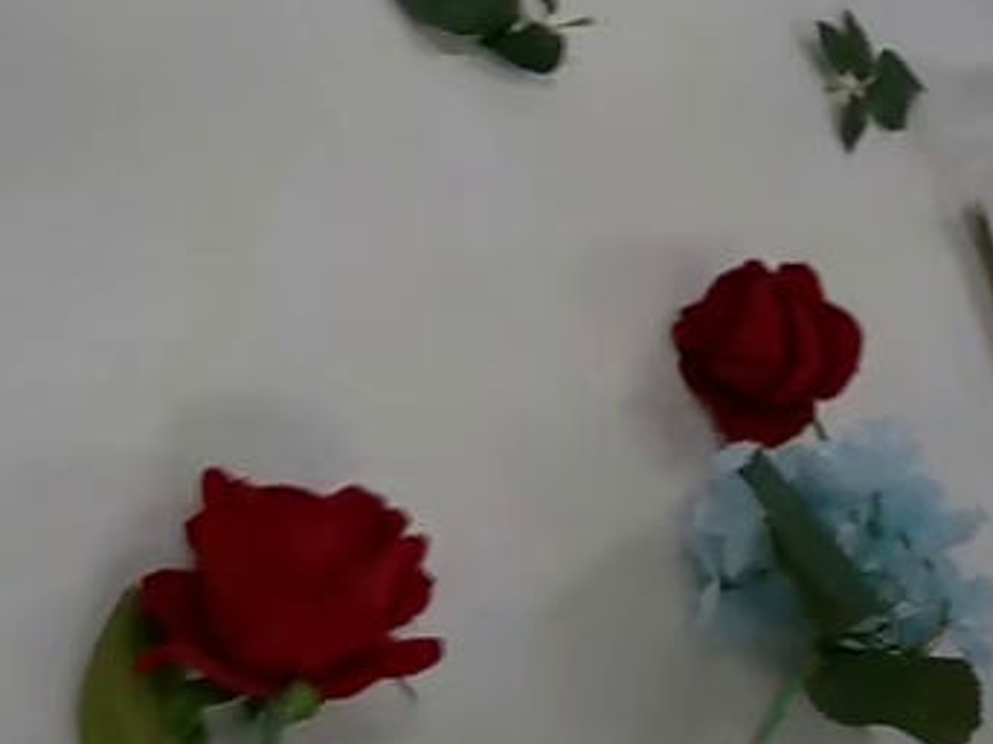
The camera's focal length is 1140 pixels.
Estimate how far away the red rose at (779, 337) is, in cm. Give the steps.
Real size ≈ 8.0 cm
Endpoints: (702, 402), (825, 300)
Size in the image = sqrt((825 - 702)^2 + (402 - 300)^2) = 160 px
Depth = focal length * real size / size in the image = 1140 * 8.0 / 160 = 57.0 cm
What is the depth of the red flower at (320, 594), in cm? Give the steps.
Real size ≈ 8.5 cm
Endpoints: (153, 573), (421, 607)
Size in the image = sqrt((421 - 153)^2 + (607 - 573)^2) = 270 px
Depth = focal length * real size / size in the image = 1140 * 8.5 / 270 = 35.9 cm
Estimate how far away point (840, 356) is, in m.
0.562
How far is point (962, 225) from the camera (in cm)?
86.0
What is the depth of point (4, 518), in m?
0.345
